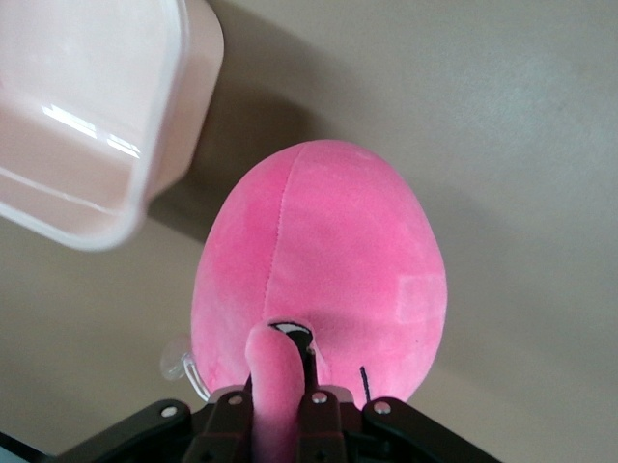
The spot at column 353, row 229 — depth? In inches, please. 7.0 inches
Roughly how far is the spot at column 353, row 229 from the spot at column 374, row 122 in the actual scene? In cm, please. 22.0 centimeters
